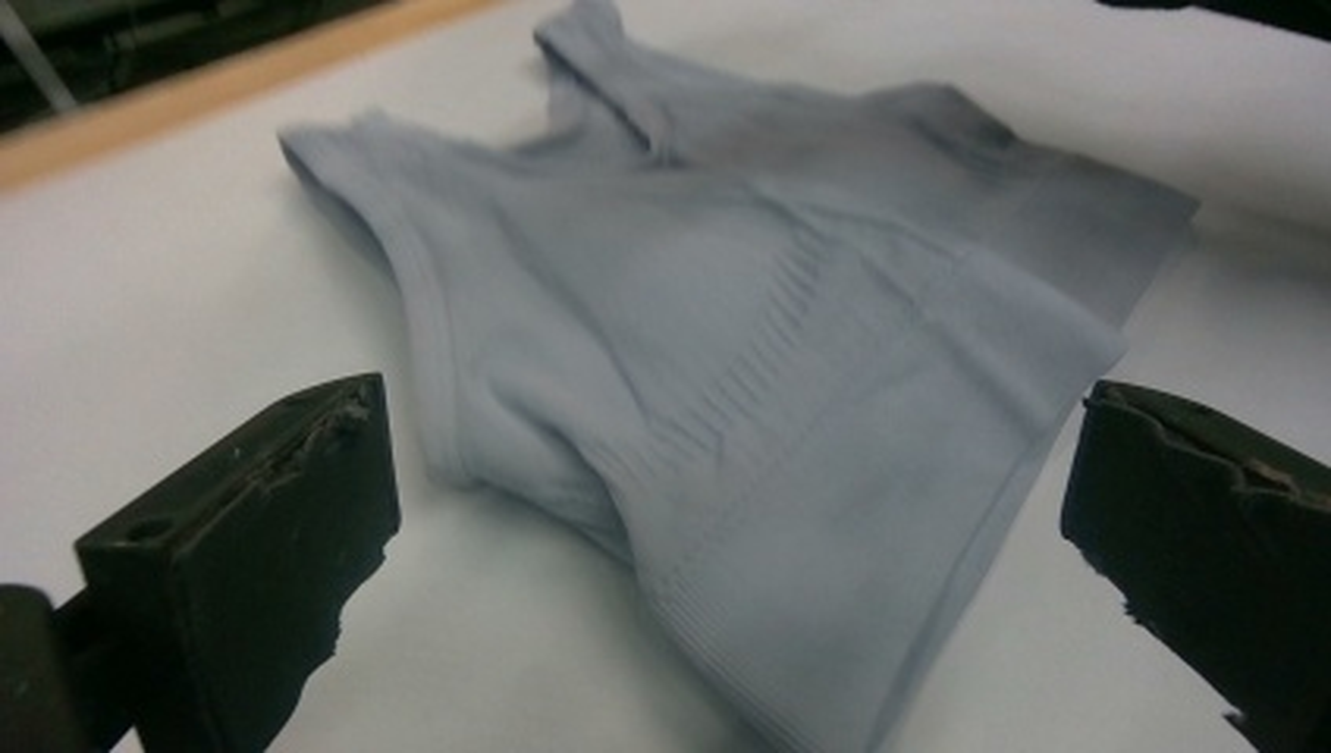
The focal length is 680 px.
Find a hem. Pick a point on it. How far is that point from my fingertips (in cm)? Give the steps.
Where the fingertips would meet: pixel (723, 422), depth ≈ 11.4 cm
Hem: pixel (880, 625), depth ≈ 17.2 cm
Forward = object depth - fingertip depth = 17.2 - 11.4 = 5.8 cm
Right of the fingertips ≈ 4.5 cm
Down from the fingertips ≈ 5.5 cm
Total distance = √(forward² + right² + down²) = √(5.8² + 4.5² + 5.5²) = 9.2 cm
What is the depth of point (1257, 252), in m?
0.288
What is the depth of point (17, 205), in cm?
30.3
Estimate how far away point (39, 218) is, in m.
0.297
